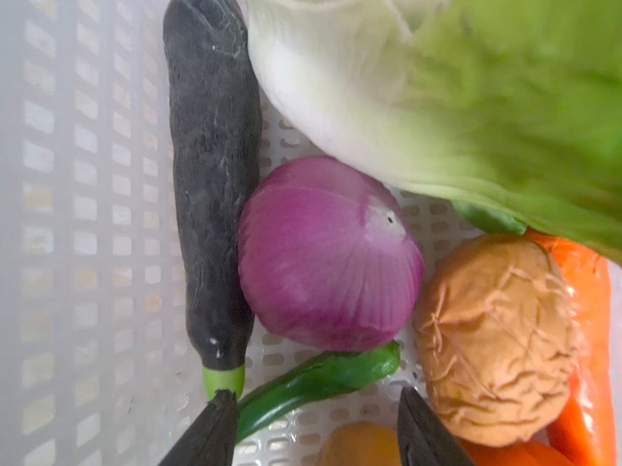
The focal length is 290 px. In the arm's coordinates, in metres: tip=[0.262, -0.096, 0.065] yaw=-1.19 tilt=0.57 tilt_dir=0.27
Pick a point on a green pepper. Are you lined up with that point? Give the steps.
Green pepper: pixel (321, 381)
Spot straight below the gripper: (305, 372)
Gap right in the picture ≈ 0.007 m
Gap up in the picture ≈ -0.004 m
Picture right, in the arm's axes = (cos(yaw), sin(yaw)) = (cos(-1.19), sin(-1.19)) = (0.372, -0.928)
Picture up, in the arm's axes = (-sin(yaw), cos(yaw)) = (0.928, 0.372)
Move = gap right · picture right + gap up · picture up = 0.007 · (0.372, -0.928) + (-0.004) · (0.928, 0.372) = (-0.001, -0.008) m
Target = tip + move = (0.262, -0.096) + (-0.001, -0.008) = (0.261, -0.104) m
Distance to move = √((-0.001)² + (-0.008)²) = 0.008 m
Lined up (within 0.02 m)? 0.008 < 0.02, so yes
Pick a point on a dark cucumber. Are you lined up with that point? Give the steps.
Dark cucumber: pixel (214, 201)
Spot straight below the gripper: (305, 372)
Gap right in the picture ≈ -0.036 m
Gap up in the picture ≈ 0.068 m
Picture right, in the arm's axes = (cos(yaw), sin(yaw)) = (cos(-1.19), sin(-1.19)) = (0.372, -0.928)
Picture up, in the arm's axes = (-sin(yaw), cos(yaw)) = (0.928, 0.372)
Move = gap right · picture right + gap up · picture up = -0.036 · (0.372, -0.928) + 0.068 · (0.928, 0.372) = (0.050, 0.059) m
Target = tip + move = (0.262, -0.096) + (0.050, 0.059) = (0.312, -0.037) m
Distance to move = √(0.050² + 0.059²) = 0.077 m
Lined up (within 0.02 m)? 0.077 ≥ 0.02, so no
